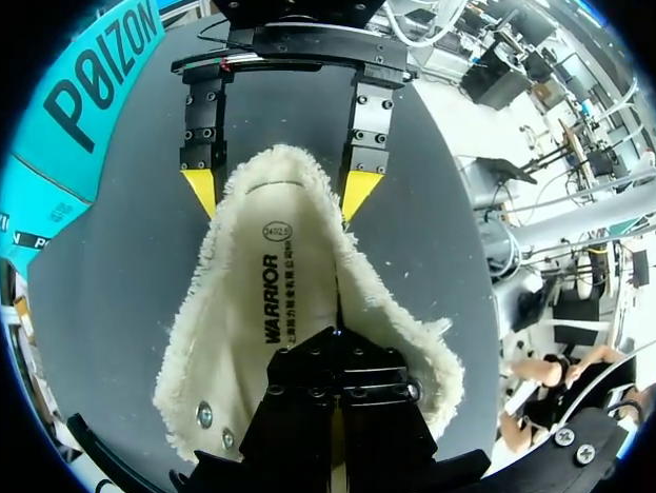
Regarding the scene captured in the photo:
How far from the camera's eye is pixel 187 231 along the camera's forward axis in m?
0.142

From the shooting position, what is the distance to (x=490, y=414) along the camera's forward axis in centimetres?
14.8

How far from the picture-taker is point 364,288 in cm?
9.6

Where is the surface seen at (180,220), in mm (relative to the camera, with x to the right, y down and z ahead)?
(-113, -20, 142)

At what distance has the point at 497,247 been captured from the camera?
2.519 feet

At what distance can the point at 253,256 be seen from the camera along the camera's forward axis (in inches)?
5.10

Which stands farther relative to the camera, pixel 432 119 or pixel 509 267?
pixel 509 267

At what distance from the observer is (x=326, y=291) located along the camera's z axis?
129 mm

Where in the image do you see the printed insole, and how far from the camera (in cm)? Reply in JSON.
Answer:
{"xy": [269, 297], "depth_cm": 12.7}

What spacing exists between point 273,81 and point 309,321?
224 millimetres

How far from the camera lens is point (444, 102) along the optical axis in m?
1.248

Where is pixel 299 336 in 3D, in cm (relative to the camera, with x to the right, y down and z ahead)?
(-1.7, 5.3, 12.3)

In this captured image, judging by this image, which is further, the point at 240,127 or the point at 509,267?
the point at 509,267

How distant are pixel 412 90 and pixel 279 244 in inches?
9.33

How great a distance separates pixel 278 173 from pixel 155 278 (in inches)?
4.85

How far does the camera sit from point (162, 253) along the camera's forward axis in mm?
136

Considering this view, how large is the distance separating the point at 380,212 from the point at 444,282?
79 millimetres

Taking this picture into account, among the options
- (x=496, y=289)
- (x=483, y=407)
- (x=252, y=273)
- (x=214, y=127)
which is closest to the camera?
(x=214, y=127)
